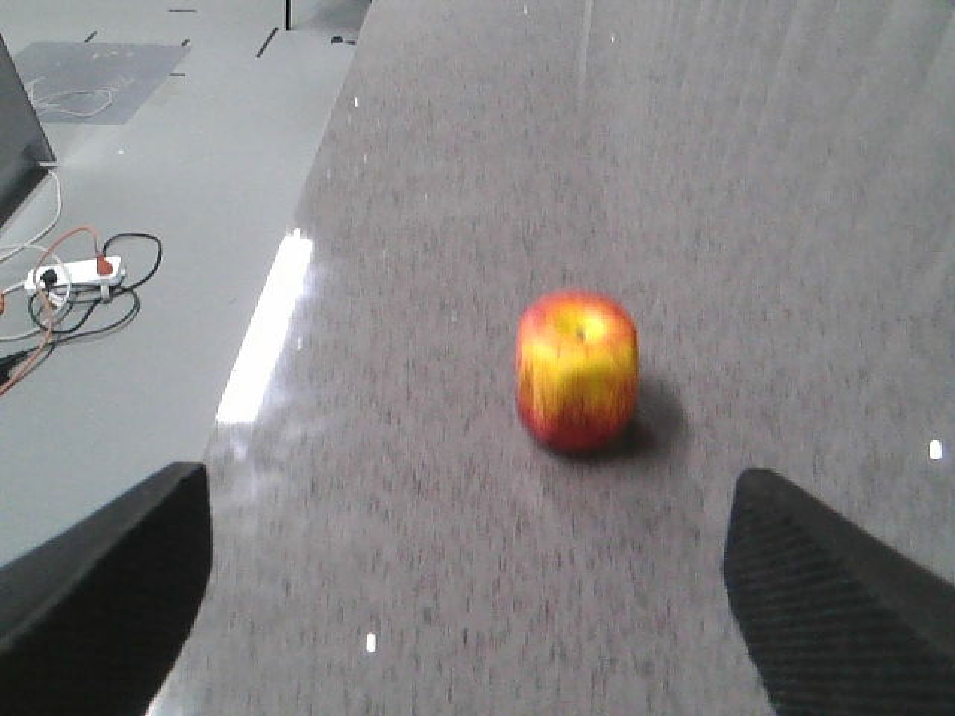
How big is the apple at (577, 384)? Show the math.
Actual size ≈ 8.5 cm
Opposite edges: (577, 291), (577, 452)
Size in the image = 452 − 291 = 161 px
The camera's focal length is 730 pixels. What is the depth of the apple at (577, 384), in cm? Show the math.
Distance from the camera = focal length × actual size ÷ size in the image = 730 × 8.5 ÷ 161 = 38.5 cm
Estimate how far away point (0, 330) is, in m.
1.698
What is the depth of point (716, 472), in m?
0.383
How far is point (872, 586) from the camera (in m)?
0.082
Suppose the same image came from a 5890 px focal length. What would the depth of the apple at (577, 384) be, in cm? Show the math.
Distance from the camera = focal length × actual size ÷ size in the image = 5890 × 8.5 ÷ 161 = 311.0 cm
